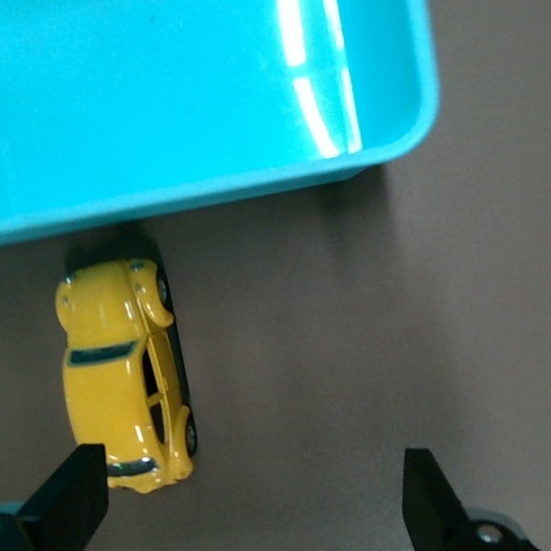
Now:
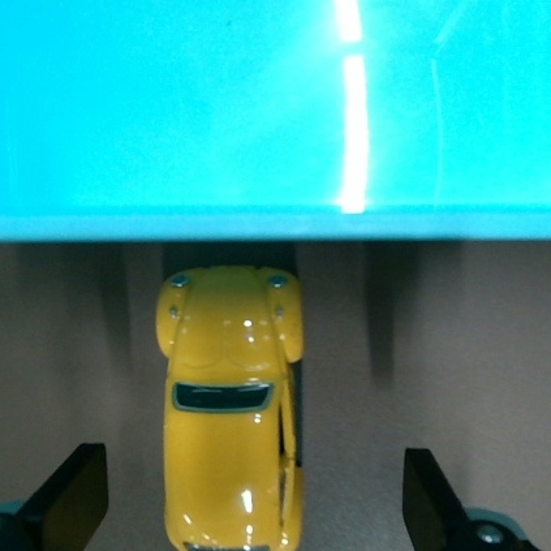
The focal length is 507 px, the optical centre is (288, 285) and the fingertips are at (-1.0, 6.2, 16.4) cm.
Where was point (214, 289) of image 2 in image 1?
[91, 280]
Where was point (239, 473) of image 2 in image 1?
[117, 406]
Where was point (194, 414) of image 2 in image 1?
[81, 369]
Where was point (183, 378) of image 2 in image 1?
[75, 345]
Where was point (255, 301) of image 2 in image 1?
[120, 283]
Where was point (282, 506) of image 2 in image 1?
[159, 427]
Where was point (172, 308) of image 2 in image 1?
[64, 298]
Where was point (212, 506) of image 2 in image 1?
[101, 432]
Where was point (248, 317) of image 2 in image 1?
[115, 296]
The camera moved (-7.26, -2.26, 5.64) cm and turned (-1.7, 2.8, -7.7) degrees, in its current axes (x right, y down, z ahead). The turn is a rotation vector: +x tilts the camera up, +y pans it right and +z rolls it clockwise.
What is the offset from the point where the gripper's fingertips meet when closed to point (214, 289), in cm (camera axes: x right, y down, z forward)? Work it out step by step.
In image 1: (91, 280)
Lens distortion: small
With the camera's turn undone = (91, 280) rotated by (1.7, -2.8, 7.7) degrees = (65, 236)
Disparity in x = 65 - 214 = -149 px
Pixels from centre = 65 - 288 = -223 px
Depth = (focal length * move right - pixels from centre * move ahead) / disparity = (507 * (-7.26) - (-223) * 5.64) / (-149) = (-3680.82 - (-1257.72)) / (-149) = -2423.1 / (-149) = 16.3 cm
Right of the camera = (x - centre x) * depth / focal length = (214 - 288) * 16.3 / 507 = -2.4 cm
Down from the camera = (y - centre y) * depth / focal length = (289 - 285) * 16.3 / 507 = 0.1 cm
Offset = (right, down, depth) - fingertips = (-2.4, 0.1, 16.3) - (-1.0, 6.2, 16.4) = (-1.4, -6.1, -0.1) cm
Would the fingertips close on that exact spot? no
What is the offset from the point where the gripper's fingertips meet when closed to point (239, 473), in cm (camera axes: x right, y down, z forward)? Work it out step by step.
In image 1: (117, 406)
Lens distortion: small
With the camera's turn undone = (117, 406) rotated by (1.7, -2.8, 7.7) degrees = (76, 366)
Disparity in x = 76 - 239 = -163 px
Pixels from centre = 76 - 288 = -212 px
Depth = (focal length * move right - pixels from centre * move ahead) / disparity = (507 * (-7.26) - (-212) * 5.64) / (-163) = (-3680.82 - (-1195.68)) / (-163) = -2485.14 / (-163) = 15.2 cm
Right of the camera = (x - centre x) * depth / focal length = (239 - 288) * 15.2 / 507 = -1.5 cm
Down from the camera = (y - centre y) * depth / focal length = (473 - 285) * 15.2 / 507 = 5.6 cm
Offset = (right, down, depth) - fingertips = (-1.5, 5.6, 15.2) - (-1.0, 6.2, 16.4) = (-0.5, -0.6, -1.2) cm
Would the fingertips close on that exact spot? yes
